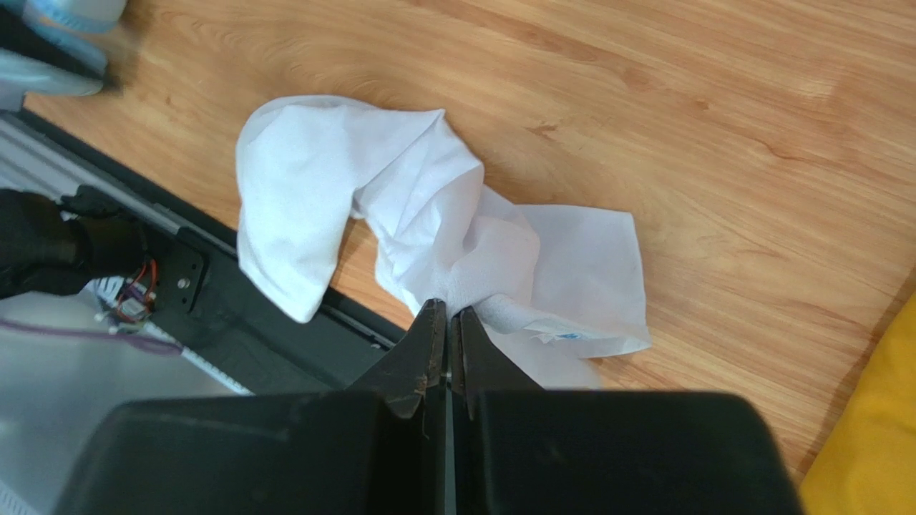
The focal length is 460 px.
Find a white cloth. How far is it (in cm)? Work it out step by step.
Position in the image: (341, 159)
Opposite edges: (238, 181), (642, 286)
Size in pixels = sqrt((642 - 238)^2 + (286 - 181)^2) = 417 px
Actual size: about 34.0 cm
Distance from the camera = focal length * actual size / size in pixels = 460 * 34.0 / 417 = 37.5 cm
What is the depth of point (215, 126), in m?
0.462
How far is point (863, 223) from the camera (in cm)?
29.7
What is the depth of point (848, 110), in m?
0.294
